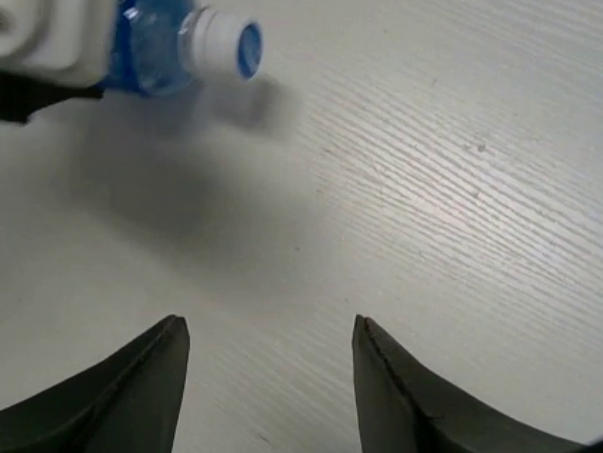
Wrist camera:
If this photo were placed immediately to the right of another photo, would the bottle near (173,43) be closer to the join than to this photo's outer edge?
yes
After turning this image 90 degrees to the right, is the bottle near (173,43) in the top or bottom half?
top
